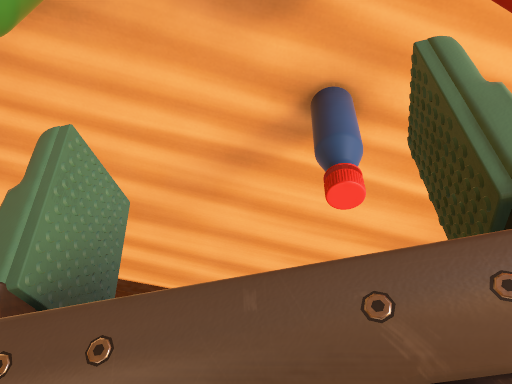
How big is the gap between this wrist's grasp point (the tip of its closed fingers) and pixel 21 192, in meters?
0.064

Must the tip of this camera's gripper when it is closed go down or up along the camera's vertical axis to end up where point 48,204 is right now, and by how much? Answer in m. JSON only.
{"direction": "down", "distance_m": 0.021}

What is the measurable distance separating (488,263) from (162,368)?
0.050 m

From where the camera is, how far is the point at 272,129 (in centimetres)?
34.6

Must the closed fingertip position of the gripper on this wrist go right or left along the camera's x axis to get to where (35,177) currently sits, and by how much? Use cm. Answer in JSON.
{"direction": "left", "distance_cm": 5.4}

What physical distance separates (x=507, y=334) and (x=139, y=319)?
5.3 centimetres

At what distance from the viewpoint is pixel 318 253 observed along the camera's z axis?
1.490 feet

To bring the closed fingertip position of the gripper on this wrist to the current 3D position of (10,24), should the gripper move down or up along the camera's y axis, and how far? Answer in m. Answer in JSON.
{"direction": "up", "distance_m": 0.067}

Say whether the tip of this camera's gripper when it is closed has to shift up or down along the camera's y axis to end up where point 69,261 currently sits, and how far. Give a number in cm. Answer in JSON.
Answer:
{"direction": "down", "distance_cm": 3.5}

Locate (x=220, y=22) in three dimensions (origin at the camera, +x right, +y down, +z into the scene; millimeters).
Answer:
(-24, -114, 288)

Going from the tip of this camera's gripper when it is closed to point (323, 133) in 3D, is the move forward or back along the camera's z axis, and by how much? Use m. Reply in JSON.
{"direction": "forward", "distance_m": 0.150}

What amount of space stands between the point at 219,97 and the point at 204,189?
100 mm

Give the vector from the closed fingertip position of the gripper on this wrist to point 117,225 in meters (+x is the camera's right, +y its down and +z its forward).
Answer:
(-0.042, 0.028, 0.006)

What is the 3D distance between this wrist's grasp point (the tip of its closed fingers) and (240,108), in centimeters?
20.9

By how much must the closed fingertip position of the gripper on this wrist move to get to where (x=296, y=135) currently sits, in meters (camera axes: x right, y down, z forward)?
(0.035, -0.028, 0.219)

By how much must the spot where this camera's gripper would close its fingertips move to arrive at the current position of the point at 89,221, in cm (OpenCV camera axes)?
(-4.5, 2.6, -0.9)

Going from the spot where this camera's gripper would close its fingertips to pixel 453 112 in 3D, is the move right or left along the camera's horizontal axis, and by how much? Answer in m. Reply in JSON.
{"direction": "right", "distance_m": 0.044}

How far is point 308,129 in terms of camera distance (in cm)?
34.5

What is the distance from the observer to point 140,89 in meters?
0.326

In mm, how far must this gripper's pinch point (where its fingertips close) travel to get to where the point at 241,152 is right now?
235
